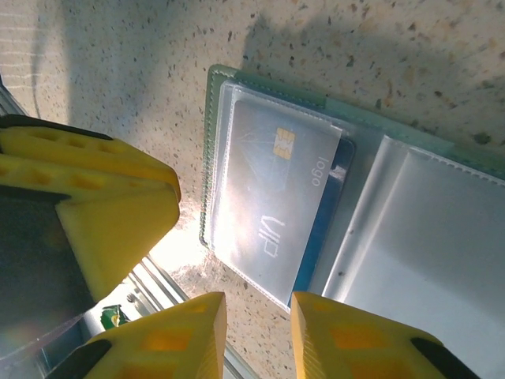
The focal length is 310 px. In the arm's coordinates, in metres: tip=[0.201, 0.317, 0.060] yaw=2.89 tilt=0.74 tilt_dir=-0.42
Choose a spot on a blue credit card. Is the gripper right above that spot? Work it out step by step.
Blue credit card: at (321, 229)
Where the gripper would land: (328, 253)
Gap right in the image ≈ -0.003 m
Gap up in the image ≈ 0.011 m
Image right, in the arm's axes = (cos(yaw), sin(yaw)) = (cos(2.89), sin(2.89)) = (-0.969, 0.249)
Image up, in the arm's axes = (-sin(yaw), cos(yaw)) = (-0.249, -0.969)
Move = gap right × image right + gap up × image up = -0.003 × (-0.969, 0.249) + 0.011 × (-0.249, -0.969) = (0.000, -0.011) m
Goal = tip + move = (0.201, 0.317) + (0.000, -0.011) = (0.201, 0.306) m
Length of the move = √(0.000² + (-0.011)²) = 0.011 m
Lined up (within 0.02 m)? 0.011 < 0.02, so yes
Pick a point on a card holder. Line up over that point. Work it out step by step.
Card holder: at (426, 230)
Where the gripper would land: (328, 253)
Gap right in the image ≈ 0.033 m
Gap up in the image ≈ 0.021 m
Image right, in the arm's axes = (cos(yaw), sin(yaw)) = (cos(2.89), sin(2.89)) = (-0.969, 0.249)
Image up, in the arm's axes = (-sin(yaw), cos(yaw)) = (-0.249, -0.969)
Move = gap right × image right + gap up × image up = 0.033 × (-0.969, 0.249) + 0.021 × (-0.249, -0.969) = (-0.037, -0.012) m
Goal = tip + move = (0.201, 0.317) + (-0.037, -0.012) = (0.164, 0.305) m
Length of the move = √((-0.037)² + (-0.012)²) = 0.039 m
Lined up before moving (within 0.02 m)? 0.039 ≥ 0.02, so no
